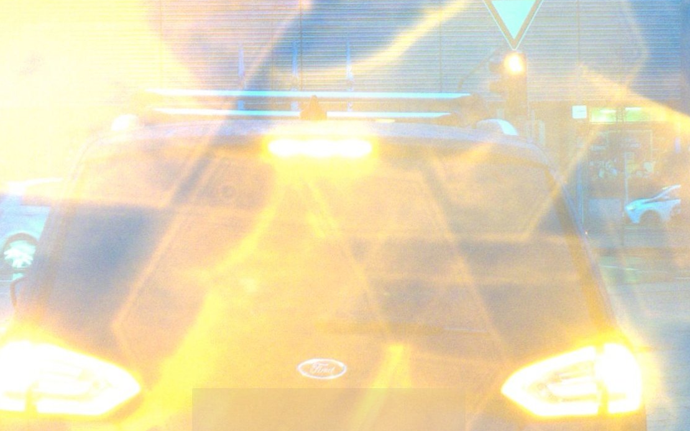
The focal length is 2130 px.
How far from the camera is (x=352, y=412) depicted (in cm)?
508

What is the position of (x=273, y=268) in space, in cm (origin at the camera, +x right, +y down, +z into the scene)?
(-17, 13, 513)

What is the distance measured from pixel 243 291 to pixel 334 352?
26cm

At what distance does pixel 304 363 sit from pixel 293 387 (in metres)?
0.07

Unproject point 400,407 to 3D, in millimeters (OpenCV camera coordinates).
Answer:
(134, 456, 5096)

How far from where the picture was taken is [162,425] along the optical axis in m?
5.15

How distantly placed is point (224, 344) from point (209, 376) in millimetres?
98

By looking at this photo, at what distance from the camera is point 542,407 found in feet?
16.9

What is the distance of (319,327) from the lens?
515 centimetres

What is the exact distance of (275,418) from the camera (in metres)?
5.10

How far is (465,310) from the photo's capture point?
510 centimetres

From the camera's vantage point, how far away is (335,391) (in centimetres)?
512

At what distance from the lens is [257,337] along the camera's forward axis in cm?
513

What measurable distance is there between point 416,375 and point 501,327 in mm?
245

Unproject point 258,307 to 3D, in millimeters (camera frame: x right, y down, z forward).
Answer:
(-208, 220, 5121)

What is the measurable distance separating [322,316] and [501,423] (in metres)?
0.51

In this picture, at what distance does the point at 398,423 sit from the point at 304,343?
0.30 m

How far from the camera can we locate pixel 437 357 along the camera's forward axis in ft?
17.0
